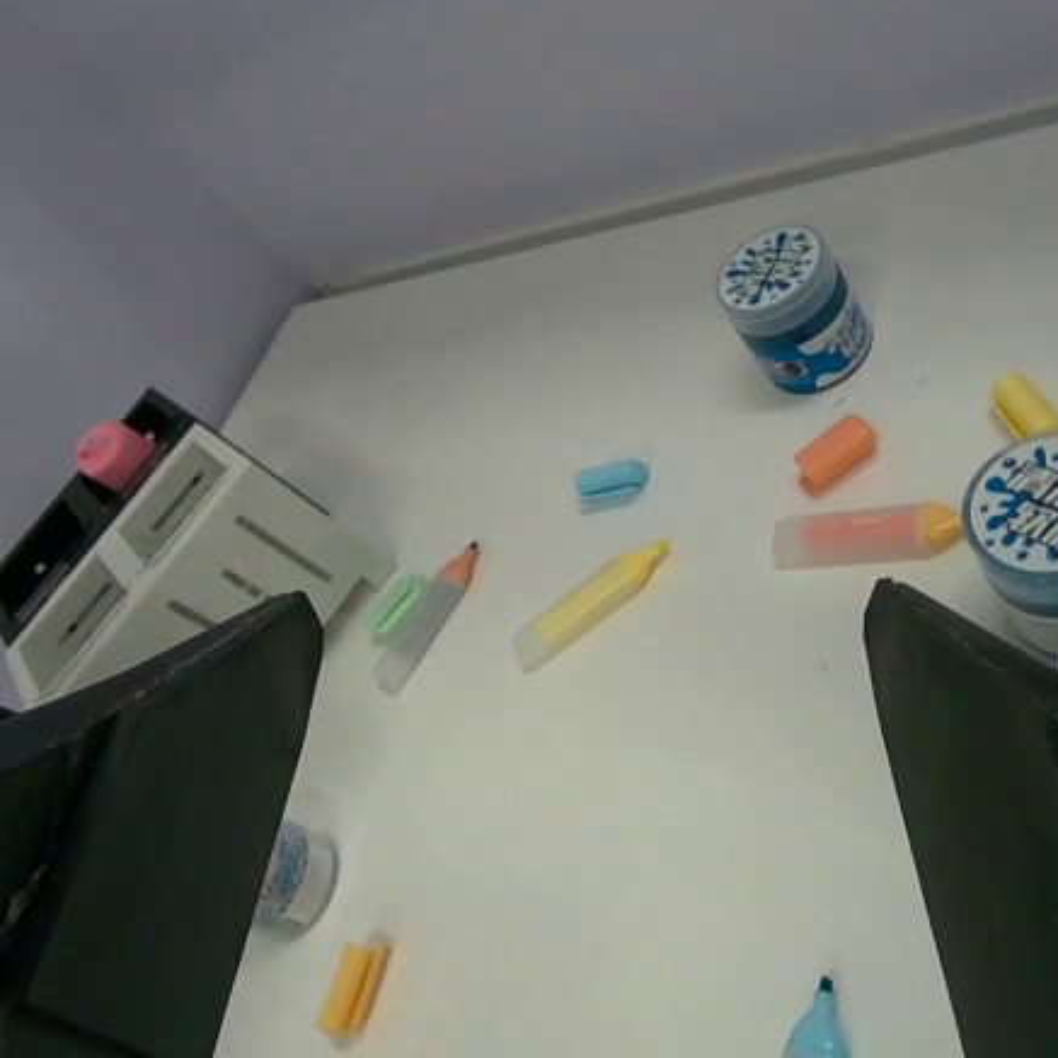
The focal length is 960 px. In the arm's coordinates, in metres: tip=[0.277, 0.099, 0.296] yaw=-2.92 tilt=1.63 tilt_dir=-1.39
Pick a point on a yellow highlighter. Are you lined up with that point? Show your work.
Yellow highlighter: at (616, 584)
Where the gripper would land, going straight down: (1030, 1020)
Error right in the image ≈ -0.148 m
Error up in the image ≈ 0.230 m
Image right, in the arm's axes = (cos(yaw), sin(yaw)) = (cos(-2.92), sin(-2.92)) = (-0.976, -0.220)
Image up, in the arm's axes = (-sin(yaw), cos(yaw)) = (0.220, -0.976)
Move = error right × image right + error up × image up = -0.148 × (-0.976, -0.220) + 0.230 × (0.220, -0.976) = (0.195, -0.192) m
Target = tip + move = (0.277, 0.099) + (0.195, -0.192) = (0.472, -0.093) m
Length of the move = √(0.195² + (-0.192)²) = 0.274 m
Lined up (within 0.02 m)? 0.274 ≥ 0.02, so no
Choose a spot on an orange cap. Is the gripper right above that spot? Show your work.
Orange cap: at (848, 441)
Where the gripper would land, going straight down: (1030, 1020)
Error right in the image ≈ -0.007 m
Error up in the image ≈ 0.257 m
Image right, in the arm's axes = (cos(yaw), sin(yaw)) = (cos(-2.92), sin(-2.92)) = (-0.976, -0.220)
Image up, in the arm's axes = (-sin(yaw), cos(yaw)) = (0.220, -0.976)
Move = error right × image right + error up × image up = -0.007 × (-0.976, -0.220) + 0.257 × (0.220, -0.976) = (0.063, -0.249) m
Target = tip + move = (0.277, 0.099) + (0.063, -0.249) = (0.340, -0.150) m
Length of the move = √(0.063² + (-0.249)²) = 0.257 m
Lined up (within 0.02 m)? 0.257 ≥ 0.02, so no
